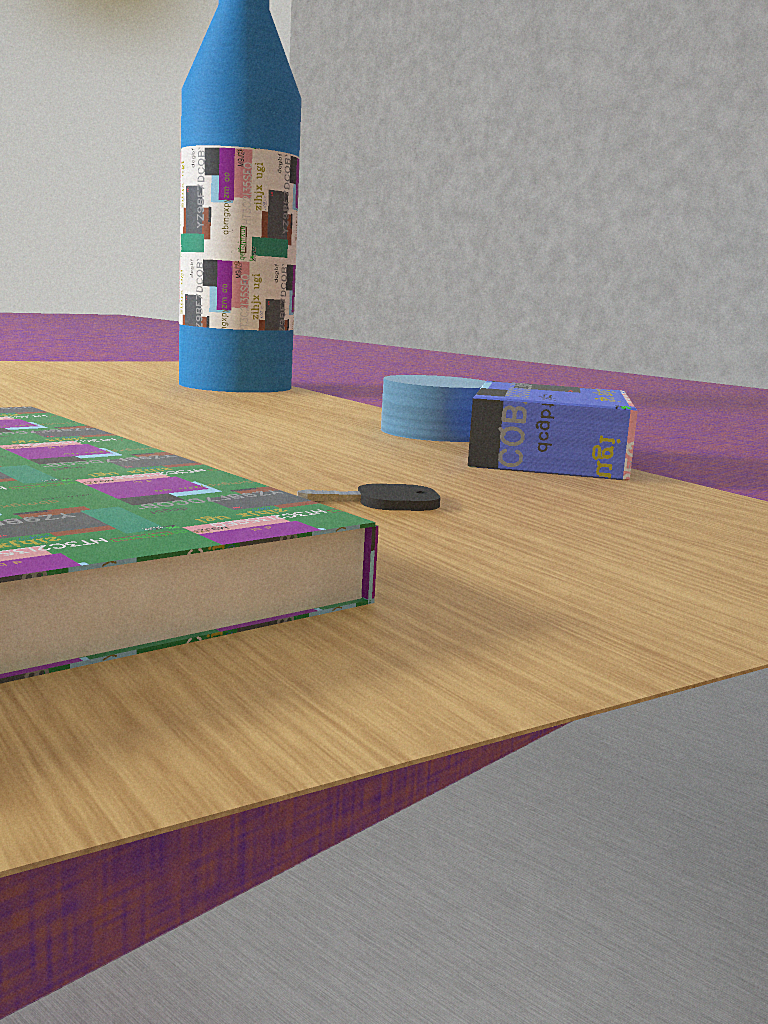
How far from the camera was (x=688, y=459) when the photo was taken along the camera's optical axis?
1.576ft

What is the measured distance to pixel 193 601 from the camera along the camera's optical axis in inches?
8.07

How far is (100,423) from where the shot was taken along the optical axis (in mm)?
481

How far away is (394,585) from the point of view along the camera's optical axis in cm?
25.1

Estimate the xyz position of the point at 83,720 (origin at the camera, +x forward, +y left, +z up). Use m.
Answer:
(0.167, 0.051, -0.035)

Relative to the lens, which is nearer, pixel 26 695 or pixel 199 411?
pixel 26 695

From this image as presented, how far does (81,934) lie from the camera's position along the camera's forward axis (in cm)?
14.5

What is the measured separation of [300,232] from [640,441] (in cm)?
537.6

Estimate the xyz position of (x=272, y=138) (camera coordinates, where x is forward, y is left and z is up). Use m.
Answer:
(0.610, 0.069, 0.231)

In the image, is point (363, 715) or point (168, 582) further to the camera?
point (168, 582)

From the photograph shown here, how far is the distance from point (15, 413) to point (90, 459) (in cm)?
9.5

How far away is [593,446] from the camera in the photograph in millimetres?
410

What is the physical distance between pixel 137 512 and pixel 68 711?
0.067 m

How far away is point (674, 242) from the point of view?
12.544ft

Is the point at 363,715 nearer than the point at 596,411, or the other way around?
the point at 363,715

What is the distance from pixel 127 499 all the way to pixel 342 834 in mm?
99

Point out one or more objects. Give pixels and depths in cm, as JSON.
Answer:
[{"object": "box", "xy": [552, 430], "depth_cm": 41.1}, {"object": "cylinder", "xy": [428, 407], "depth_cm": 48.3}]

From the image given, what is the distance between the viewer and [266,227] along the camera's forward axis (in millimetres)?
621
